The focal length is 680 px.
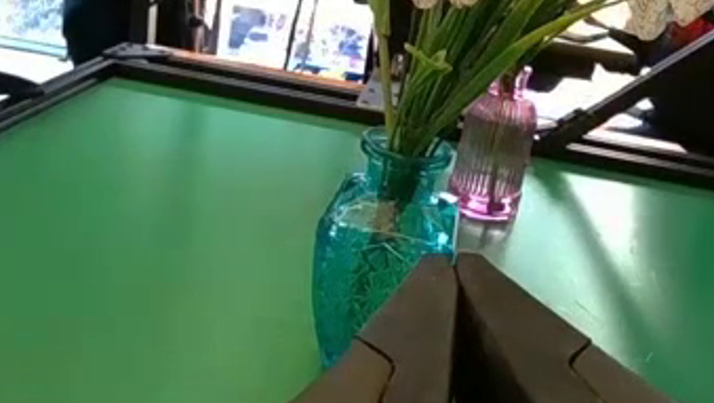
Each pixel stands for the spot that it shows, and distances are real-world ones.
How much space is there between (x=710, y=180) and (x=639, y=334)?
0.406 metres

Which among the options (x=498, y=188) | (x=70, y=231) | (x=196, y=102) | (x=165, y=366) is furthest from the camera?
(x=196, y=102)

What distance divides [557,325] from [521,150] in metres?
0.509

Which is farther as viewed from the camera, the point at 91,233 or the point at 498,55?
the point at 91,233

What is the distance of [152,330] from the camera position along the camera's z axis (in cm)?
39.4

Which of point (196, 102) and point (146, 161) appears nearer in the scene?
point (146, 161)

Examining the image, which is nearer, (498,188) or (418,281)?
(418,281)

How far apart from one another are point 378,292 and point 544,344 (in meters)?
0.279

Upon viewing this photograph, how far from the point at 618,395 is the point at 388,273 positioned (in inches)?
11.19

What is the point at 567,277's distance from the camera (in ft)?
1.732

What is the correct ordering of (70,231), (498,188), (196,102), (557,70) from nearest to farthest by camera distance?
(70,231)
(498,188)
(196,102)
(557,70)

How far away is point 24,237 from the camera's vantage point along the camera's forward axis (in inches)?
18.17

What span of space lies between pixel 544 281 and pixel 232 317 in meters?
0.238

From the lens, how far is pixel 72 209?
1.663 feet

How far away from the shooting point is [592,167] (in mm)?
794

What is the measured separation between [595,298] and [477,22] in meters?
0.281

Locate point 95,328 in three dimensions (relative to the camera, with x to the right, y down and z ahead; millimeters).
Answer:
(-144, 69, 389)

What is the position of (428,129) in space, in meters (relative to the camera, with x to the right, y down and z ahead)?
(0.035, -0.035, 0.326)

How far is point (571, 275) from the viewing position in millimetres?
532

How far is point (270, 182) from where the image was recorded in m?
0.606

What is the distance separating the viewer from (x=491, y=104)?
55.3cm

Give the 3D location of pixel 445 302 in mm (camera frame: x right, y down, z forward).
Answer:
(11, 12, 84)

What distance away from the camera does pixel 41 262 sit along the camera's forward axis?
17.28 inches
